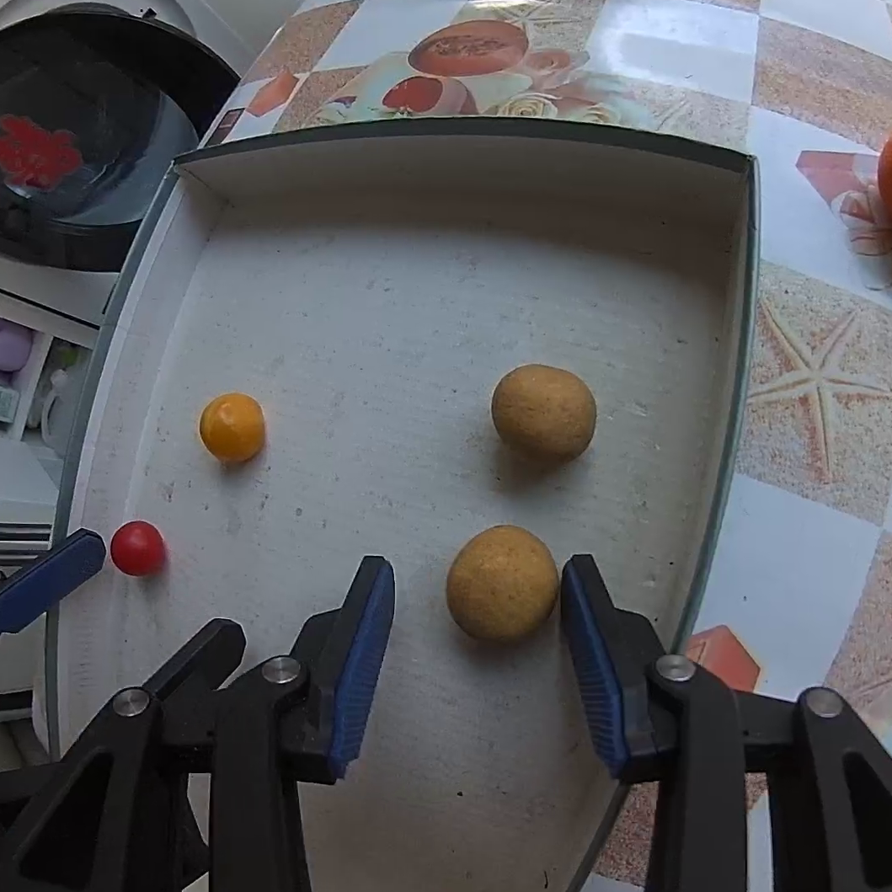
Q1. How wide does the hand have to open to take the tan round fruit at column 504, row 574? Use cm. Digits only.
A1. 2.8

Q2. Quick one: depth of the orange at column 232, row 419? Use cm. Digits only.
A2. 14.6

